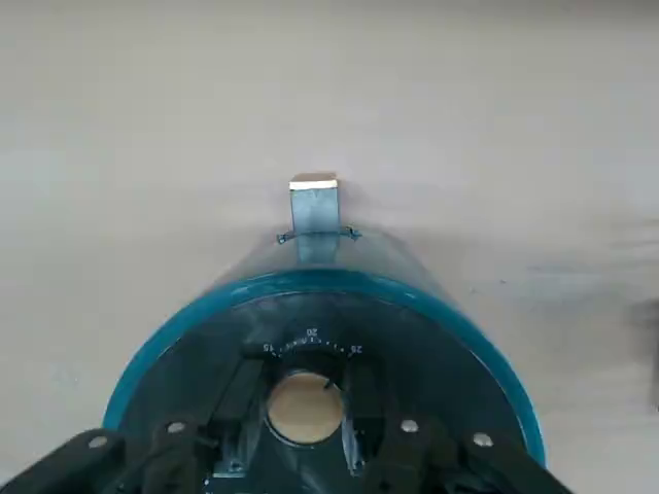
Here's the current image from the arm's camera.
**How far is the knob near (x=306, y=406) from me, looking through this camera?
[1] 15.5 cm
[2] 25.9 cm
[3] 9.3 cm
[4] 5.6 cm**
[1] 15.5 cm

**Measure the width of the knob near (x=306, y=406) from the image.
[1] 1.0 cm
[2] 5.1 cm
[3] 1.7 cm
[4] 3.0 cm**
[4] 3.0 cm

